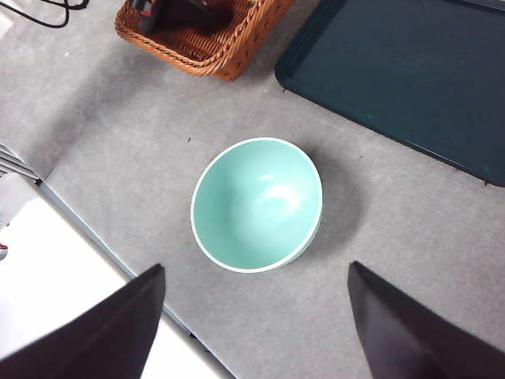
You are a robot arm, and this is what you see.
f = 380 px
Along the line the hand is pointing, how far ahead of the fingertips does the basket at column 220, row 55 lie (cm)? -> 31 centimeters more.
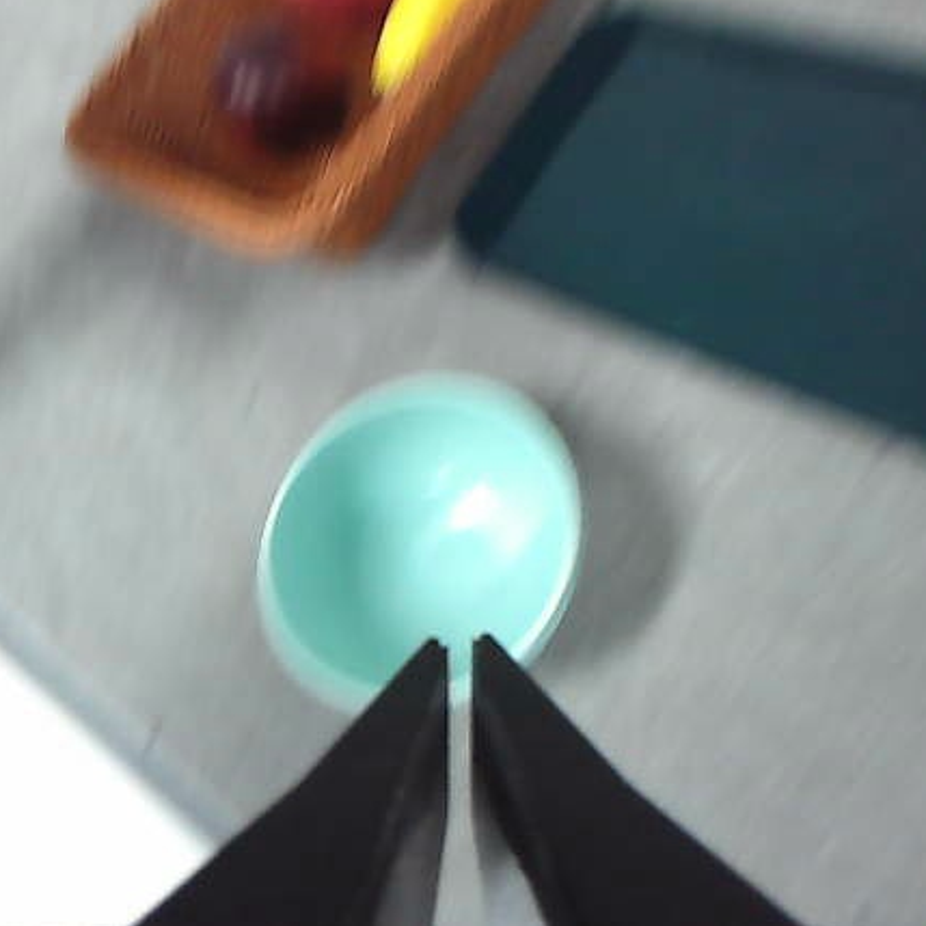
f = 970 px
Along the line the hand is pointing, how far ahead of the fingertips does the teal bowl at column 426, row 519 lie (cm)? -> 25 centimeters more.
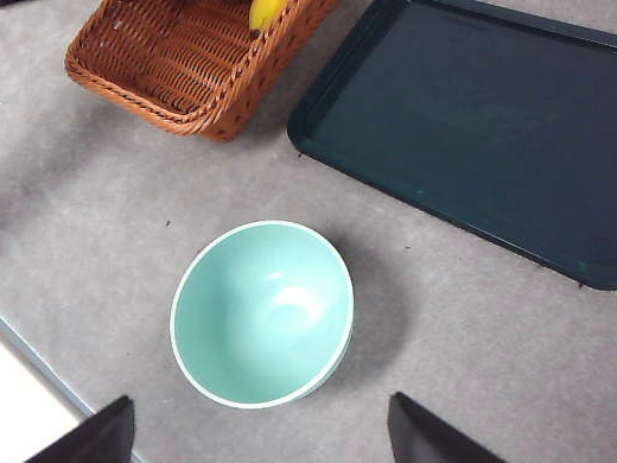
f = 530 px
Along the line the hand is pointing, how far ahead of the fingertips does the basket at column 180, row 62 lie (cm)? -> 43 centimeters more.
